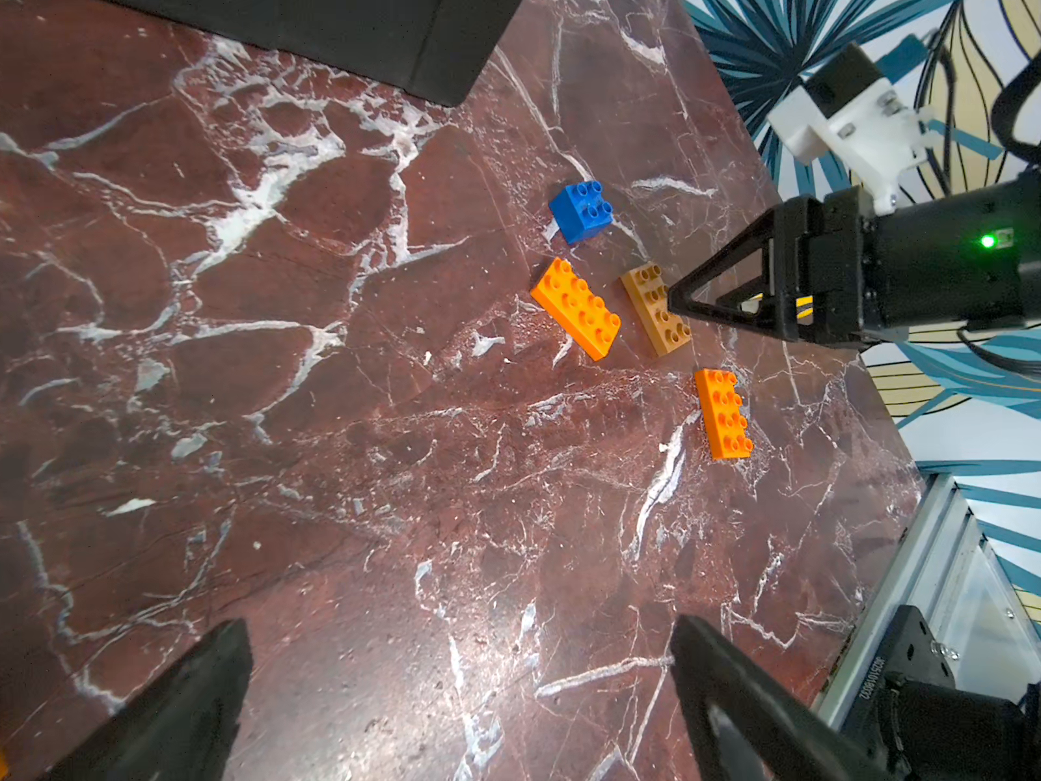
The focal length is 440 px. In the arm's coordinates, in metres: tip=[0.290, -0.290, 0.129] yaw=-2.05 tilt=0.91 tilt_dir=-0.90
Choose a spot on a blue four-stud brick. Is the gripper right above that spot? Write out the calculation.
Blue four-stud brick: pixel (580, 207)
Where the gripper would land: (337, 595)
Error right in the picture ≈ 0.140 m
Error up in the picture ≈ 0.227 m
Picture right, in the arm's axes = (cos(yaw), sin(yaw)) = (cos(-2.05), sin(-2.05)) = (-0.461, -0.887)
Picture up, in the arm's axes = (-sin(yaw), cos(yaw)) = (0.887, -0.461)
Move = error right * picture right + error up * picture up = 0.140 * (-0.461, -0.887) + 0.227 * (0.887, -0.461) = (0.137, -0.229) m
New position = tip + move = (0.290, -0.290) + (0.137, -0.229) = (0.427, -0.519) m
Distance to move = sqrt(0.137^2 + (-0.229)^2) = 0.267 m
Lined up (within 0.02 m)? 0.267 >= 0.02, so no
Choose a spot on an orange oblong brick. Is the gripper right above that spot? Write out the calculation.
Orange oblong brick: pixel (562, 294)
Where the gripper would land: (337, 595)
Error right in the picture ≈ 0.128 m
Error up in the picture ≈ 0.166 m
Picture right, in the arm's axes = (cos(yaw), sin(yaw)) = (cos(-2.05), sin(-2.05)) = (-0.461, -0.887)
Picture up, in the arm's axes = (-sin(yaw), cos(yaw)) = (0.887, -0.461)
Move = error right * picture right + error up * picture up = 0.128 * (-0.461, -0.887) + 0.166 * (0.887, -0.461) = (0.088, -0.190) m
New position = tip + move = (0.290, -0.290) + (0.088, -0.190) = (0.378, -0.480) m
Distance to move = sqrt(0.088^2 + (-0.190)^2) = 0.209 m
Lined up (within 0.02 m)? 0.209 >= 0.02, so no
